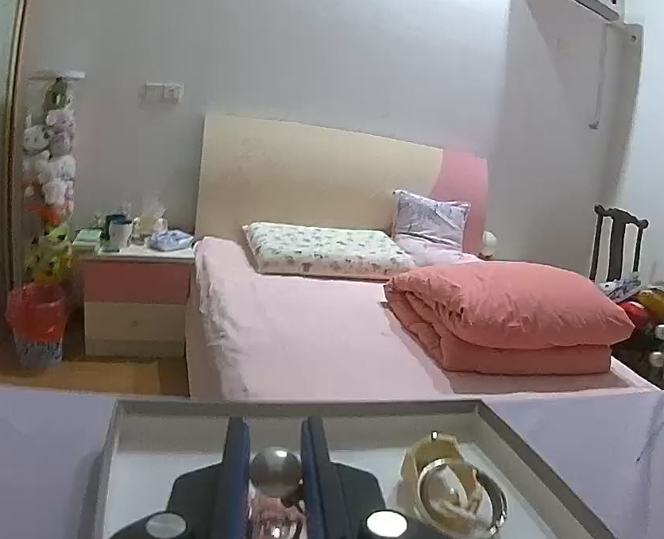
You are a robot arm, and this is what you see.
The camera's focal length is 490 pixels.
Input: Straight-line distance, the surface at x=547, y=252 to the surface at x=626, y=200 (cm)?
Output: The distance is about 69.5 cm.
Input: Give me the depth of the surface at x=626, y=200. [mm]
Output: Roughly 2760 mm from the viewpoint.
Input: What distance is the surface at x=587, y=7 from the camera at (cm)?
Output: Somewhere near 242.8 cm.
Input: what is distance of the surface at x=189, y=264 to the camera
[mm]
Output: Depth: 1826 mm.
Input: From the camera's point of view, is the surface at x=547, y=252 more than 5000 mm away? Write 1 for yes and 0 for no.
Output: 0
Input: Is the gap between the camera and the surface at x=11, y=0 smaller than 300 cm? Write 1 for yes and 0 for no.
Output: 1
